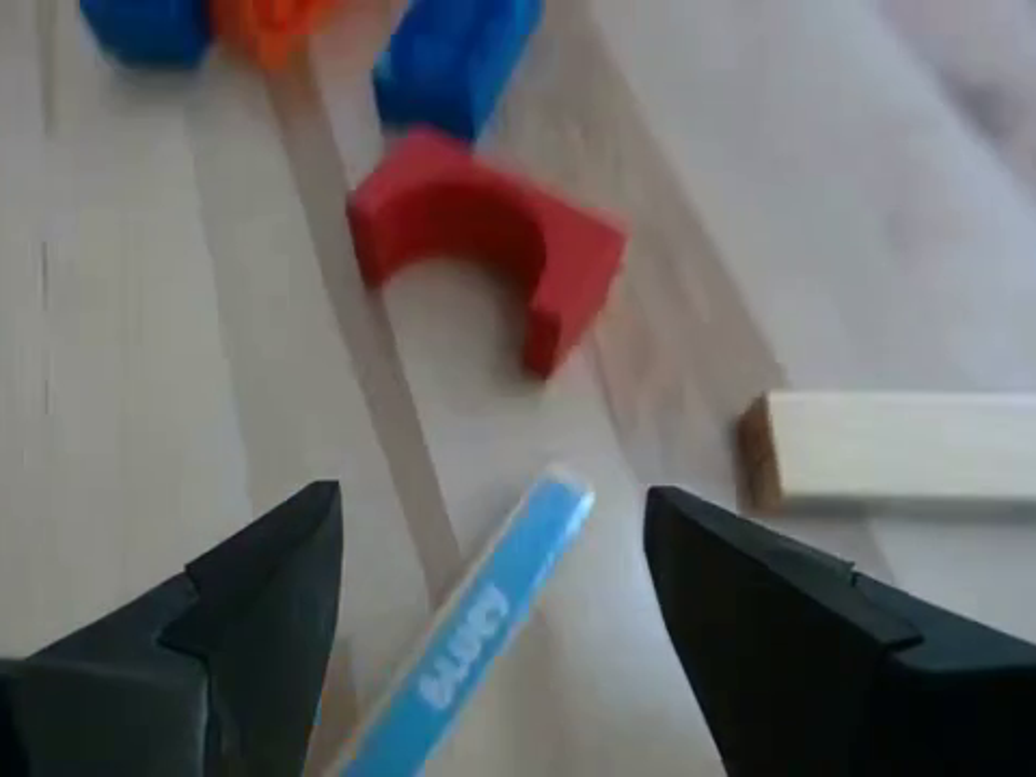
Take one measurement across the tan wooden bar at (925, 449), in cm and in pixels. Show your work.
True size ≈ 2.6 cm
Opposite edges: (925, 517), (926, 394)
Size in pixels = √((926 - 925)² + (517 - 394)²) = 123 px
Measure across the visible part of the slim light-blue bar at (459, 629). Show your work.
True size ≈ 1.2 cm
Opposite edges: (438, 615), (495, 655)
Size in pixels = √((495 - 438)² + (655 - 615)²) = 70 px
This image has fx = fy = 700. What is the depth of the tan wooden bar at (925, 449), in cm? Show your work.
Depth = focal length · true size / size in pixels = 700 · 2.6 / 123 = 14.8 cm
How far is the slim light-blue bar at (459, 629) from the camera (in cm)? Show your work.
Depth = focal length · true size / size in pixels = 700 · 1.2 / 70 = 12.0 cm
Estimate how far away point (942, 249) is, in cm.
17.6
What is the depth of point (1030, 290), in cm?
17.1
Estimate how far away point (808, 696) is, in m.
0.07
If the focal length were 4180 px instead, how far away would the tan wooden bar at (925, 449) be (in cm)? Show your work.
Depth = focal length · true size / size in pixels = 4180 · 2.6 / 123 = 88.4 cm
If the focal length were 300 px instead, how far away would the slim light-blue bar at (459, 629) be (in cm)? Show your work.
Depth = focal length · true size / size in pixels = 300 · 1.2 / 70 = 5.1 cm
